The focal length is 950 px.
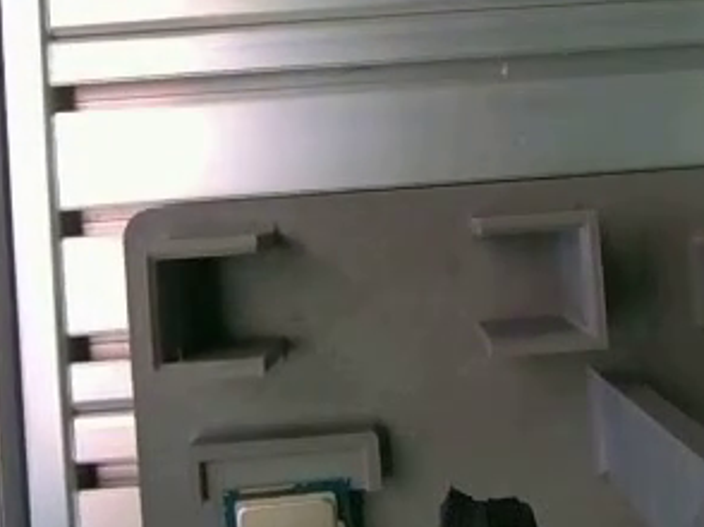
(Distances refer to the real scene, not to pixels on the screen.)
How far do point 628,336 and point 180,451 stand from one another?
144mm

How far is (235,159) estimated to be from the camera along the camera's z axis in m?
0.305

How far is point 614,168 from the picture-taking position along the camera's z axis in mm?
298

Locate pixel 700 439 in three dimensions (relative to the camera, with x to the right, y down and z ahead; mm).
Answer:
(79, 40, 214)

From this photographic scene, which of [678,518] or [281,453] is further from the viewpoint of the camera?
[281,453]

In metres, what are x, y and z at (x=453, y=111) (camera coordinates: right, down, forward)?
(0.033, -0.049, 0.300)

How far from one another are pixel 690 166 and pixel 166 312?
0.169m

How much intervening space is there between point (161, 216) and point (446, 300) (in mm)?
93

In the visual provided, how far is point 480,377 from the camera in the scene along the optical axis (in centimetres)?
29.9

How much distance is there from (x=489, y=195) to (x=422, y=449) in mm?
82

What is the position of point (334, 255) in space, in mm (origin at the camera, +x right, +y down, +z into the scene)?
(-5, -3, 299)

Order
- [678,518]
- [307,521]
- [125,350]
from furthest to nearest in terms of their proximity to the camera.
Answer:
[125,350]
[307,521]
[678,518]

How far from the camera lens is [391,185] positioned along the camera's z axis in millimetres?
302

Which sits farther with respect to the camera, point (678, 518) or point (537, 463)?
point (537, 463)

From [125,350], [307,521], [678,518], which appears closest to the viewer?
[678,518]

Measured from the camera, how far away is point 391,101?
30.1 centimetres

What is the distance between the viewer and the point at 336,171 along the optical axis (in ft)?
0.995

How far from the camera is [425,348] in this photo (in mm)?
299

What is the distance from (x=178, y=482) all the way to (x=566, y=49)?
0.183 m

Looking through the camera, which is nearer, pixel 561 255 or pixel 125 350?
pixel 561 255

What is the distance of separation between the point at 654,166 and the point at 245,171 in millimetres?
132

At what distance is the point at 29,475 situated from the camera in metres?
0.316

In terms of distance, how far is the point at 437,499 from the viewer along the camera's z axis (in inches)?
11.89
